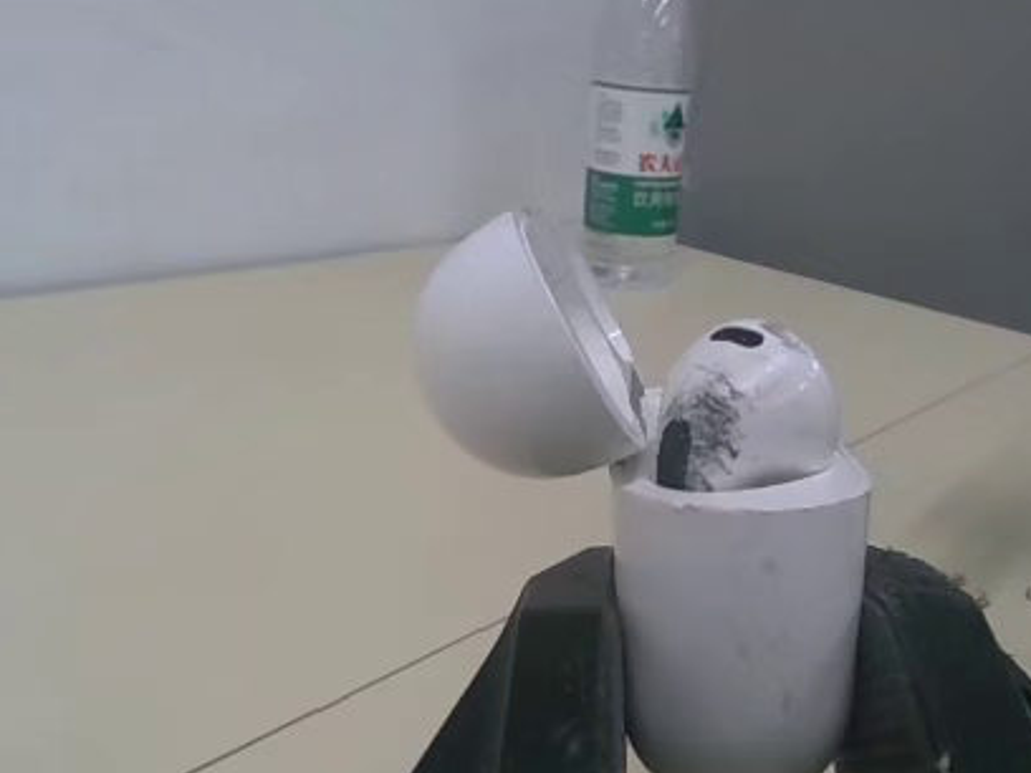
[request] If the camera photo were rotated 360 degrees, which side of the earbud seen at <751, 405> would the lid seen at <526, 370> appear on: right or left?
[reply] left
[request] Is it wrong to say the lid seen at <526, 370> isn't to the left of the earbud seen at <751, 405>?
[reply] yes
